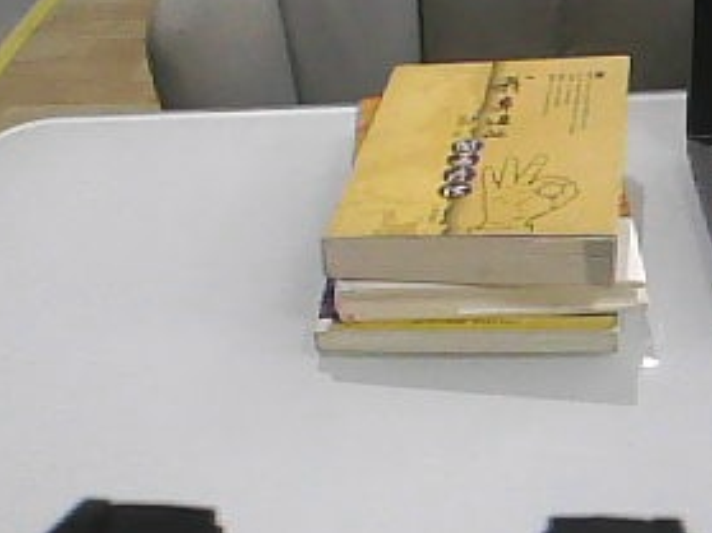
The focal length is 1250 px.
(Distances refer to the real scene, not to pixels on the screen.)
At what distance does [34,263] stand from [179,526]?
0.656 m

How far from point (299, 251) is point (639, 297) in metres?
0.208

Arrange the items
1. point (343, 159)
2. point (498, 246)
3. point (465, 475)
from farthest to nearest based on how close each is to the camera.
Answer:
point (343, 159) → point (498, 246) → point (465, 475)

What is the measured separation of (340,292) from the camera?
630 mm

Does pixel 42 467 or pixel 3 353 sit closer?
pixel 42 467

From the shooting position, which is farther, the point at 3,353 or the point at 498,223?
the point at 3,353

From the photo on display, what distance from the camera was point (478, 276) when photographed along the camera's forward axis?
0.615m

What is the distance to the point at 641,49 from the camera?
1.070 meters

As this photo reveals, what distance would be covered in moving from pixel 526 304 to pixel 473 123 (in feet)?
0.436

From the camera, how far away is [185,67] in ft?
3.413

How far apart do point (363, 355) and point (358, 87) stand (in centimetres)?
55.3

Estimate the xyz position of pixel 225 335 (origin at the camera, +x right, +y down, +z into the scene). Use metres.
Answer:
(-0.069, 0.037, 0.665)

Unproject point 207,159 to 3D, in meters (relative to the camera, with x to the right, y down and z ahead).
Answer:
(-0.098, -0.071, 0.838)

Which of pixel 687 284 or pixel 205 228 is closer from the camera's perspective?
pixel 687 284

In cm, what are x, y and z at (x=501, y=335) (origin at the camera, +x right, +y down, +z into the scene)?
(7.3, 3.4, 62.3)

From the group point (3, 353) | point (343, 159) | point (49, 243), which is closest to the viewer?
point (3, 353)

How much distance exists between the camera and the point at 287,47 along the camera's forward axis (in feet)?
3.681

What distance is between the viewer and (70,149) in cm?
86.5

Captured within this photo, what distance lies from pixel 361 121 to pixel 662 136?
19.6 cm

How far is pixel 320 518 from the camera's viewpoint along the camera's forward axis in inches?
21.26

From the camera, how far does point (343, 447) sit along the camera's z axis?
580 mm

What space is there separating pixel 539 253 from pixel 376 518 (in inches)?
6.06

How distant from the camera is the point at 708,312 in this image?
64.5cm
